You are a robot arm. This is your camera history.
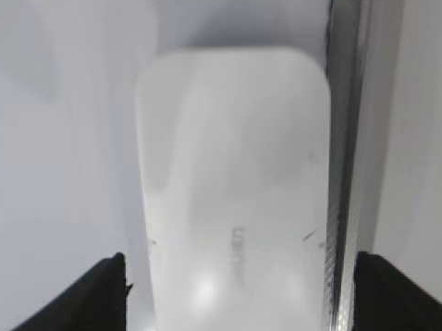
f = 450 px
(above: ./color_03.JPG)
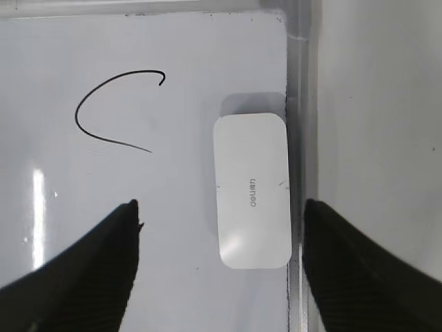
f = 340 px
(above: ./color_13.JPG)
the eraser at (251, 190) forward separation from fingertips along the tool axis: 0.149 m
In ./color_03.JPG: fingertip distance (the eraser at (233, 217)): 0.031 m
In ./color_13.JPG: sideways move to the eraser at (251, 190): right: 0.030 m
